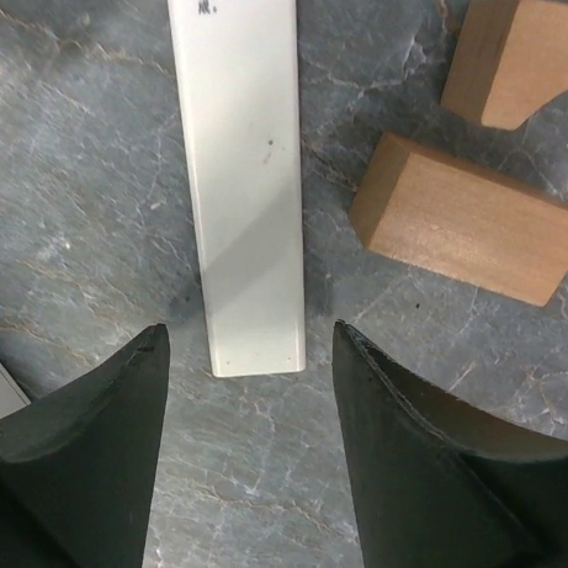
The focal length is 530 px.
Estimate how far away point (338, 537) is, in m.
0.203
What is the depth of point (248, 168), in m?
0.136
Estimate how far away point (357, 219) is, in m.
0.136
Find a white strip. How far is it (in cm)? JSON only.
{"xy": [233, 31], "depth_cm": 12.2}
